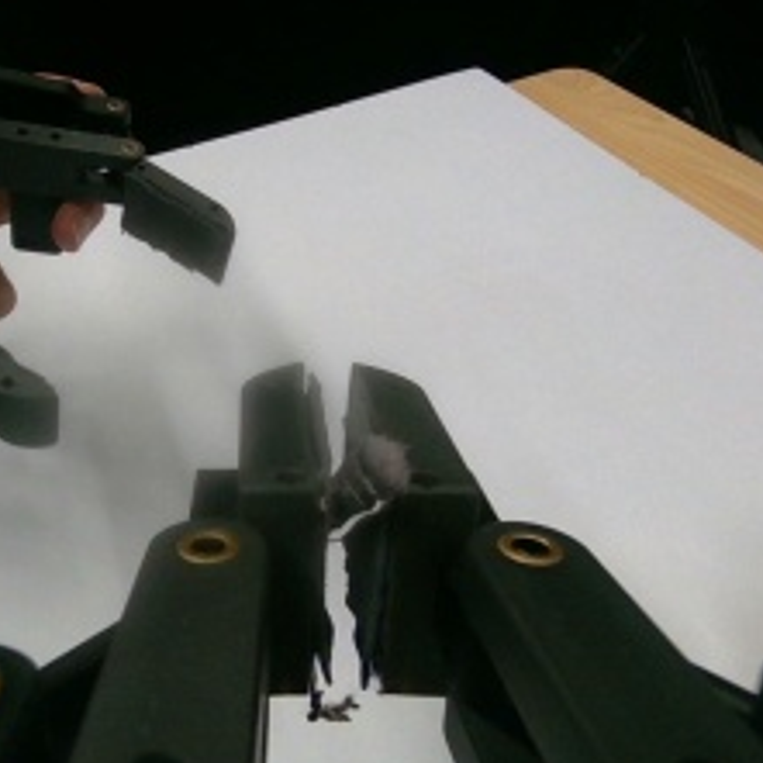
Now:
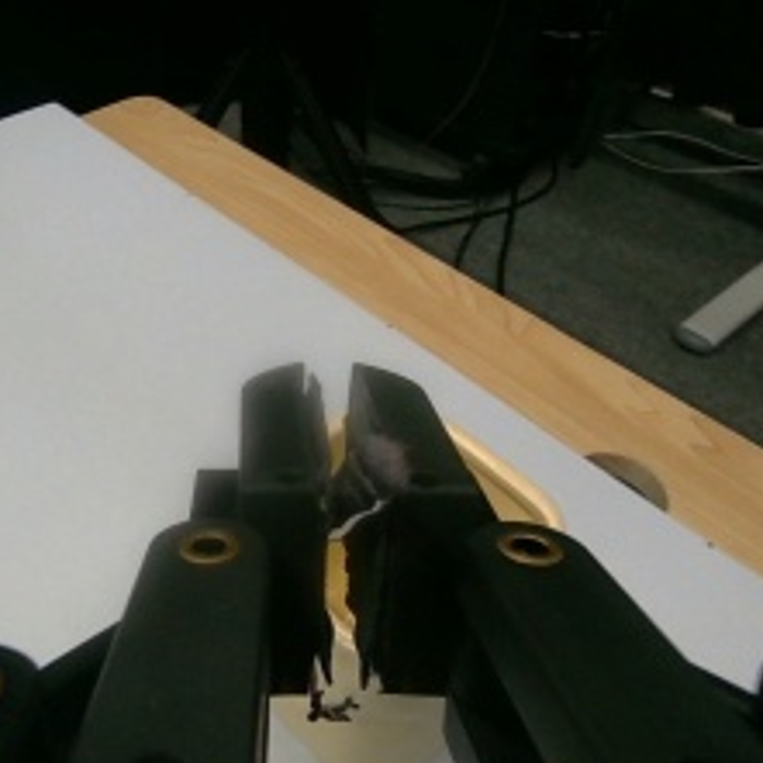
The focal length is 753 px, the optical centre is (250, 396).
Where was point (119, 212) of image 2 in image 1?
[556, 187]
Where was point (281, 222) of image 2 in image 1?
[752, 221]
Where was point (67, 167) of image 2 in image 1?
[495, 135]
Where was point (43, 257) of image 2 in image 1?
[470, 225]
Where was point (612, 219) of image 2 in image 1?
out of view
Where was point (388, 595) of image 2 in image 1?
on the gripper
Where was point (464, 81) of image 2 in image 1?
out of view
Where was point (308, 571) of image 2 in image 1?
on the gripper
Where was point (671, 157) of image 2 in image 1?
out of view
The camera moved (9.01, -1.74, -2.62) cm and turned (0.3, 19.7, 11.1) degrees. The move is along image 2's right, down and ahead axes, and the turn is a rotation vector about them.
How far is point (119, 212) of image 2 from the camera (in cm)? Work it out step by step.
In image 1: (556, 187)
Lens distortion: small
Without the rotation = (556, 187) rotated by (-0.3, -19.7, -11.1) degrees = (242, 177)
Parallax in x = 242 - 119 = 123 px
Pixels from centre = 242 - 250 = -8 px
Depth = (focal length * move right - pixels from centre * move ahead) / parallax = (753 * 9.01 - (-8) * (-2.62)) / 123 = (6784.53 - 20.96) / 123 = 6763.57 / 123 = 55.0 cm
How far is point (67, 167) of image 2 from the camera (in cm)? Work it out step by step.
In image 1: (495, 135)
Lens distortion: small
Without the rotation = (495, 135) rotated by (-0.3, -19.7, -11.1) degrees = (178, 133)
Parallax in x = 178 - 67 = 111 px
Pixels from centre = 178 - 250 = -72 px
Depth = (focal length * move right - pixels from centre * move ahead) / parallax = (753 * 9.01 - (-72) * (-2.62)) / 111 = (6784.53 - 188.64) / 111 = 6595.89 / 111 = 59.4 cm
